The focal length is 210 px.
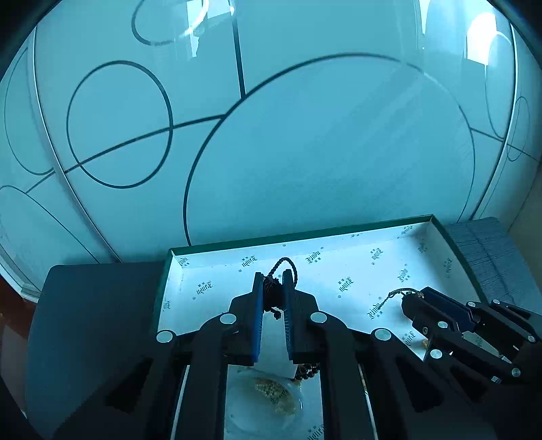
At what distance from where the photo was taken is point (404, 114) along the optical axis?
0.548ft

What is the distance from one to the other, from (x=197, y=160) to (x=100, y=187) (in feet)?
0.47

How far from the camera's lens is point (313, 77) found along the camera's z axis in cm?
14.6

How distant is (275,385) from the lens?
4.88 inches

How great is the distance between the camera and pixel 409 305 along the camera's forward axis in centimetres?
12.2

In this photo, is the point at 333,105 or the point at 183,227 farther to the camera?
the point at 183,227

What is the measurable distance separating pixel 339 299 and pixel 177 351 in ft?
0.54

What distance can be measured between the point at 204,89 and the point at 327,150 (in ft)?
0.44

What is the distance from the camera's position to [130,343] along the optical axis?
0.16 metres

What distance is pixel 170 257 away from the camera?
205 millimetres

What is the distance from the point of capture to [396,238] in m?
0.23

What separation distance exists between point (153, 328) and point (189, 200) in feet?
0.48

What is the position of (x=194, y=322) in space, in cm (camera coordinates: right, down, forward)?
(-7.8, 9.5, 18.0)

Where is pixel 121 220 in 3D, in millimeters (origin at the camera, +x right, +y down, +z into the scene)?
(-210, -9, 232)

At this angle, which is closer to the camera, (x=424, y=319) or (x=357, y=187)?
(x=424, y=319)

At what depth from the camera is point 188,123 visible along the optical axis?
0.17 metres

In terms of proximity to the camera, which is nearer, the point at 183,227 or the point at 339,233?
the point at 339,233
